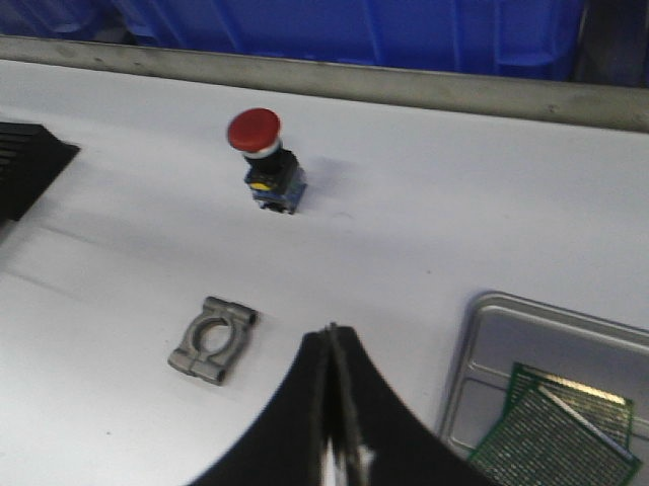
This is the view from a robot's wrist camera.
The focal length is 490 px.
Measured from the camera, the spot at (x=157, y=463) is 11.3in away.
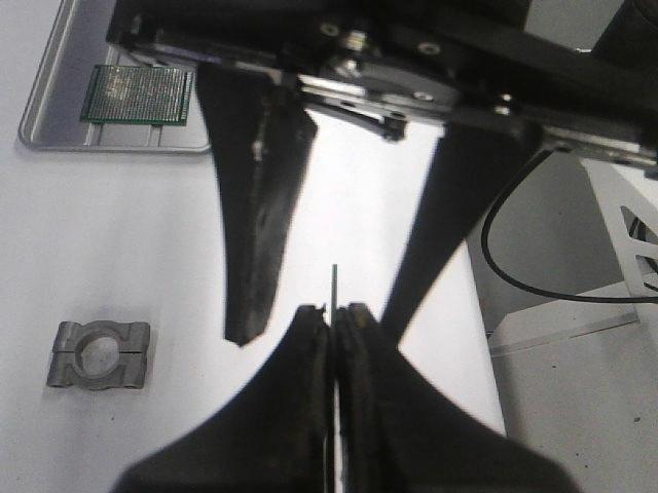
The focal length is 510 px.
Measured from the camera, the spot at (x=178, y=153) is 15.1in away.
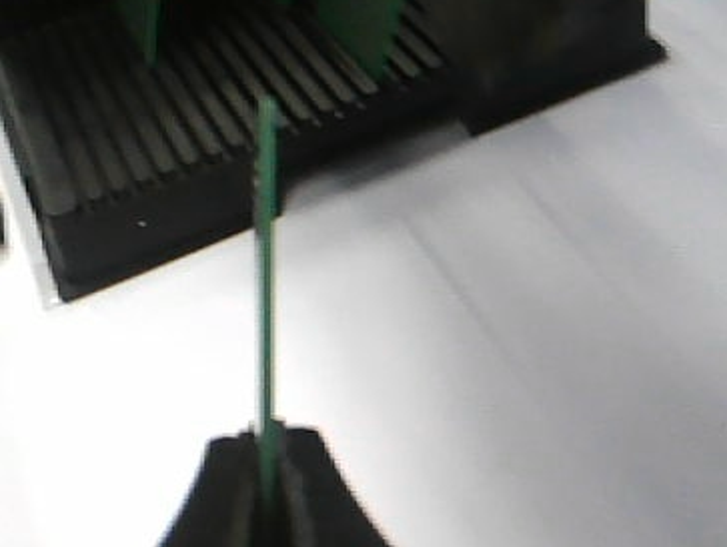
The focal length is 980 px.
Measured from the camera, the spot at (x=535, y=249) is 13.7in away.
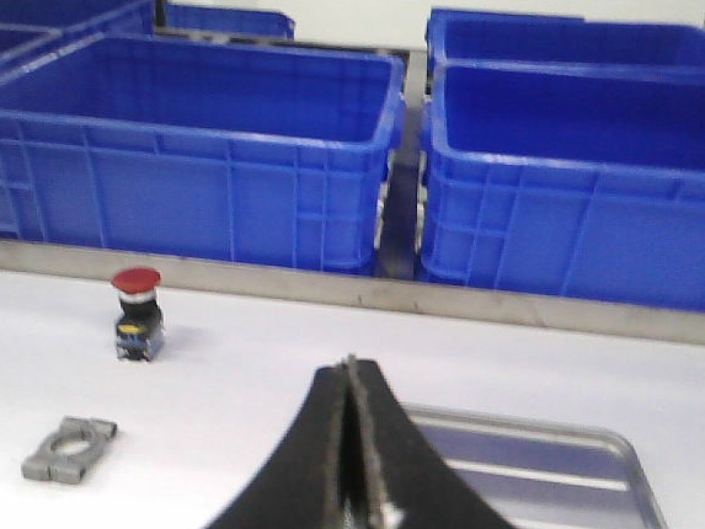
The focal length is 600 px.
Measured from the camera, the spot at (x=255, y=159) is 20.8in away.
